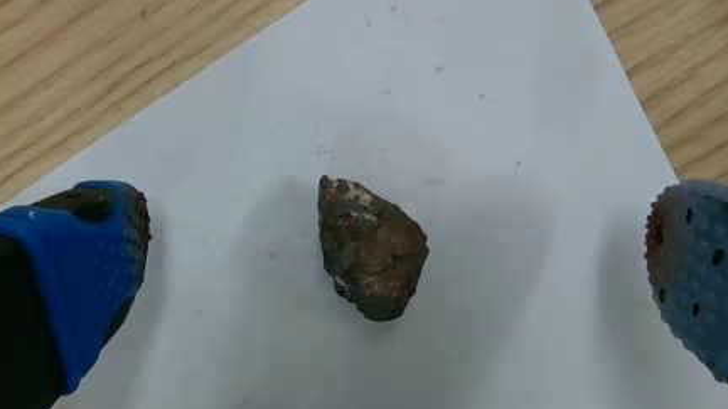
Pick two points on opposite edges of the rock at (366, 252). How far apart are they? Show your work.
Actual size ≈ 2.0 cm
Opposite edges: (319, 224), (416, 282)
Apparent size = √((416 - 319)² + (282 - 224)²) = 113 px
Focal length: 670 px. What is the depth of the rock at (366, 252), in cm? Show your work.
Distance from the camera = focal length · actual size / apparent size = 670 · 2.0 / 113 = 11.9 cm
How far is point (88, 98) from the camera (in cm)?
12.1
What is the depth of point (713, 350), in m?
0.096
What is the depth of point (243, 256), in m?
0.130
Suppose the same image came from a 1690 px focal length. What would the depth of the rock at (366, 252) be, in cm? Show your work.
Distance from the camera = focal length · actual size / apparent size = 1690 · 2.0 / 113 = 29.9 cm
